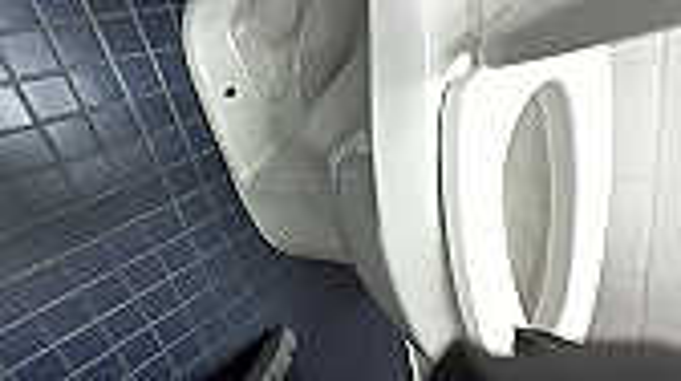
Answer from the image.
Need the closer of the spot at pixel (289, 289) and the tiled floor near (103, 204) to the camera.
the tiled floor near (103, 204)
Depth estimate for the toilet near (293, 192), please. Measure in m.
around 0.521 m
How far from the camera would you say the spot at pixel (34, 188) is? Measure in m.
around 0.447 m
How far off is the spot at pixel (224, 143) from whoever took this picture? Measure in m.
around 0.565 m
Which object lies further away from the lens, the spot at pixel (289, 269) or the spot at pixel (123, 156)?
the spot at pixel (289, 269)
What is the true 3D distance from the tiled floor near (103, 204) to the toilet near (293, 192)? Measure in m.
around 0.262 m
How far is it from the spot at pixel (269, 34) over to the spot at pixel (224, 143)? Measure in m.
around 0.175 m
